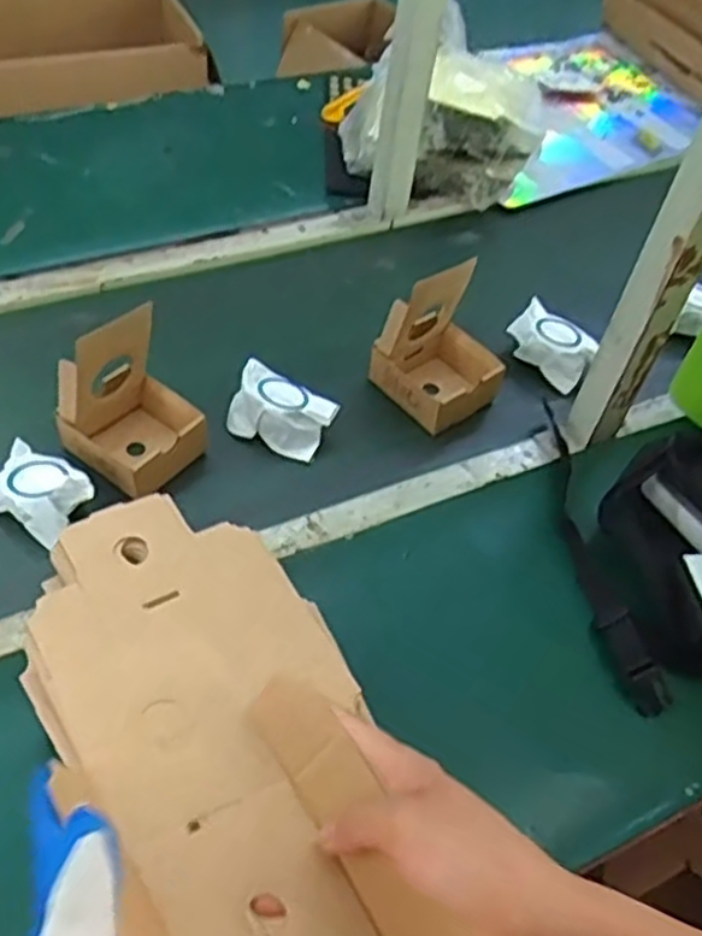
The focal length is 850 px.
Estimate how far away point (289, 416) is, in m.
0.860
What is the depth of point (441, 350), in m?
0.847
